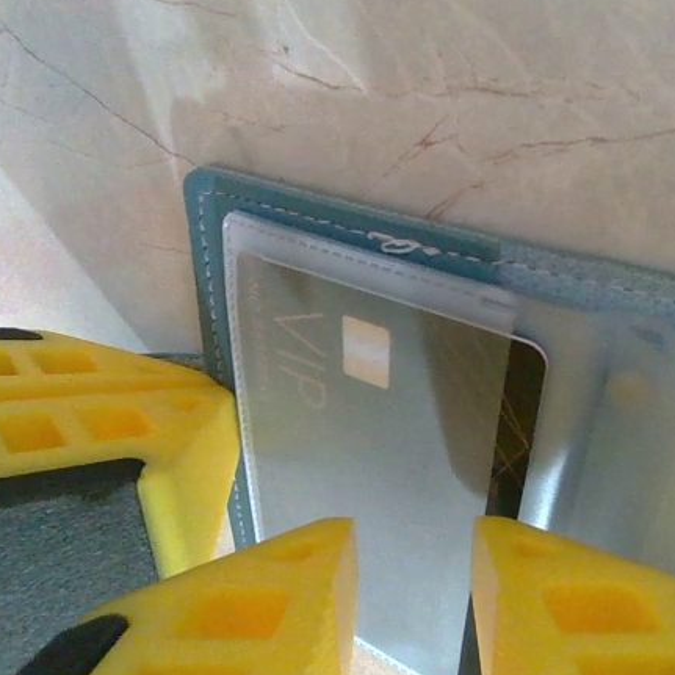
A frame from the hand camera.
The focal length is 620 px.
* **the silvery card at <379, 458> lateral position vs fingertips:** Left: 0.006 metres.
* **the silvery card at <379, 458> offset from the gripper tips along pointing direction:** 0.018 metres.
